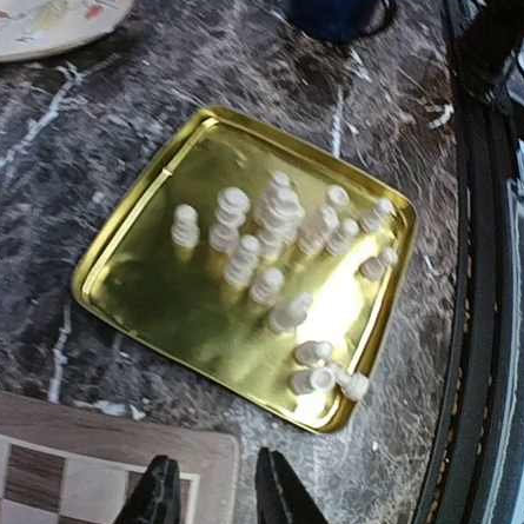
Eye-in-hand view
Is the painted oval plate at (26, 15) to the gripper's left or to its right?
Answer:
left
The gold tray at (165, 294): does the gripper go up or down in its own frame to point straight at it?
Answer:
down
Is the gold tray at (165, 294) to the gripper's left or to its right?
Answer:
left
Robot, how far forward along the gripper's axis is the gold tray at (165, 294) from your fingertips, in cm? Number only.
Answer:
14.2
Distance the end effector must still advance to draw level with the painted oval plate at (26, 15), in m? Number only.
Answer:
0.326
